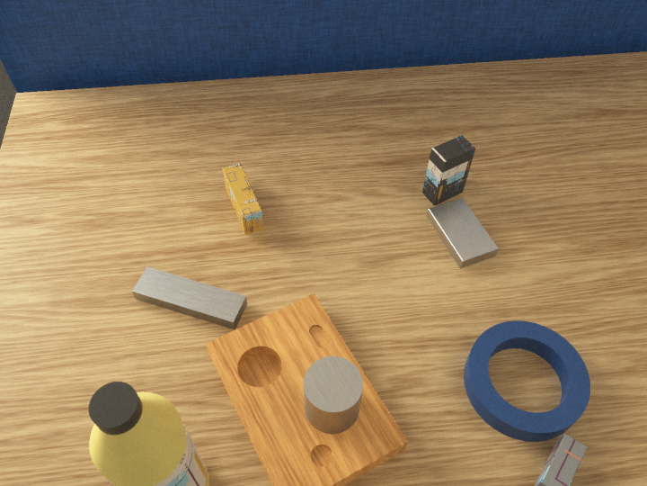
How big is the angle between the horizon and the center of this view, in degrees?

54

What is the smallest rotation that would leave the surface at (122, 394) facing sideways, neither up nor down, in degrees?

90

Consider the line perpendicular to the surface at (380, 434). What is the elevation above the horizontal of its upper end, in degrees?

90

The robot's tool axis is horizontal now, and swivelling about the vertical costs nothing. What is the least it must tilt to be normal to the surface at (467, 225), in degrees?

90

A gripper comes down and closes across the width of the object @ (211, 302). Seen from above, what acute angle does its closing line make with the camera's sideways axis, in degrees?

72

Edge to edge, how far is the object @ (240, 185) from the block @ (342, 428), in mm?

115

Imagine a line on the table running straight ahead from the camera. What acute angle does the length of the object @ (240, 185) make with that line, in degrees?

23

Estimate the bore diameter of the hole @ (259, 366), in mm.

42

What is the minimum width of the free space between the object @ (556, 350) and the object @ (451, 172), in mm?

176

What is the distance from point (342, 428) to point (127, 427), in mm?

213

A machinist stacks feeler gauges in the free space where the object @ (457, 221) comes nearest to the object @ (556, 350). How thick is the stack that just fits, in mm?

84

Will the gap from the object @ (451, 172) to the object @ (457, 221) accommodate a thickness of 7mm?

yes

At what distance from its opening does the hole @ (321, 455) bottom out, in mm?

5

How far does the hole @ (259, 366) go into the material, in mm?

17

